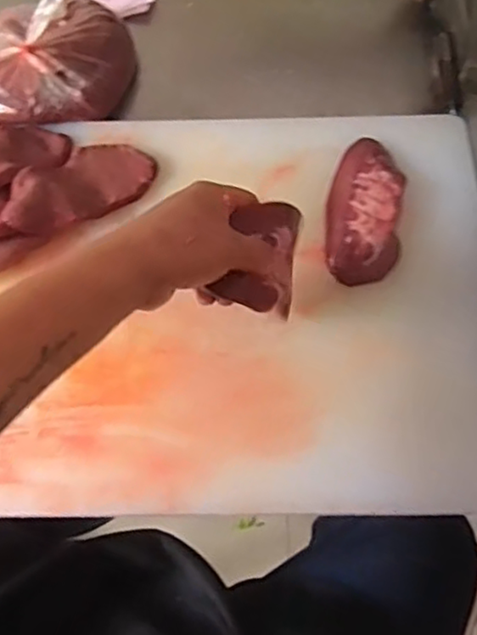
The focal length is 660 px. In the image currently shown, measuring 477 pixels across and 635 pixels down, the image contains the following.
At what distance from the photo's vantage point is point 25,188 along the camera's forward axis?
2.049ft

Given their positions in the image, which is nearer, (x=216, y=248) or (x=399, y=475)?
(x=216, y=248)

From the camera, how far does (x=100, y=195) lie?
2.068 feet

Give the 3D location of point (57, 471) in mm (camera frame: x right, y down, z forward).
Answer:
(-148, 126, 543)

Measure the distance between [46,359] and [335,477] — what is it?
0.27 metres

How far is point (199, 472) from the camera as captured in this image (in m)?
0.55

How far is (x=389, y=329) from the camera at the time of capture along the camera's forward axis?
59.0cm

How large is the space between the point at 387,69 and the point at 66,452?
0.57 meters

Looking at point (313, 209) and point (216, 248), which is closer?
point (216, 248)

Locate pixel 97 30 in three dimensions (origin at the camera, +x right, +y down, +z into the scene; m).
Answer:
(-0.150, -0.305, 0.685)

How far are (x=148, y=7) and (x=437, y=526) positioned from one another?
65.4 cm

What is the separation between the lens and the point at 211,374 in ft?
1.89

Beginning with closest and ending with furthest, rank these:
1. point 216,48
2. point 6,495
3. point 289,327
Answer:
point 6,495, point 289,327, point 216,48

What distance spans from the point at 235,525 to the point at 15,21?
0.95 m

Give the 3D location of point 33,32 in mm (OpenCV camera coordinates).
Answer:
(-208, -289, 654)

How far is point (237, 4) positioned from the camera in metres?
0.80

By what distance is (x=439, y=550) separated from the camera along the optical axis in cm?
62.8

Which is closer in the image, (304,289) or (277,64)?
(304,289)

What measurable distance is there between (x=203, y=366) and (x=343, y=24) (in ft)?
1.60

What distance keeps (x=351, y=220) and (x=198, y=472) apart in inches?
10.57

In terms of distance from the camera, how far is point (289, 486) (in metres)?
0.55

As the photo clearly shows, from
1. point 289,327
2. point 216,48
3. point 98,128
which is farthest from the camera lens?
point 216,48

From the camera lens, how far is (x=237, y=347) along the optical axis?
58.5 centimetres
